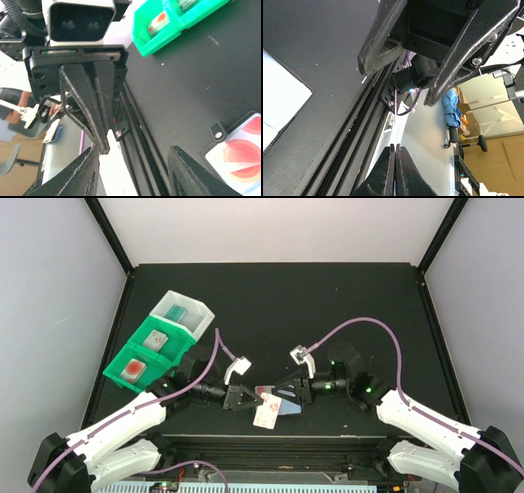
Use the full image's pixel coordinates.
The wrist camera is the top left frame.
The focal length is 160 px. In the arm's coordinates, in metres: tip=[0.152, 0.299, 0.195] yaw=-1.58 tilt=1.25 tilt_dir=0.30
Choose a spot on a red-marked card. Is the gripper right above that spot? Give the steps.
Red-marked card: at (240, 155)
Spot straight below the gripper: (235, 192)
Error right in the image: about 0.024 m
Error up in the image: about 0.038 m
Image right, in the arm's axes = (cos(yaw), sin(yaw)) = (cos(-1.58), sin(-1.58)) = (-0.009, -1.000)
Image up, in the arm's axes = (-sin(yaw), cos(yaw)) = (1.000, -0.009)
Move = error right * image right + error up * image up = 0.024 * (-0.009, -1.000) + 0.038 * (1.000, -0.009) = (0.038, -0.024) m
Goal = tip + move = (0.152, 0.299) + (0.038, -0.024) = (0.190, 0.275) m
Length of the move = sqrt(0.038^2 + (-0.024)^2) = 0.045 m
Lined up (within 0.02 m)? 0.045 >= 0.02, so no
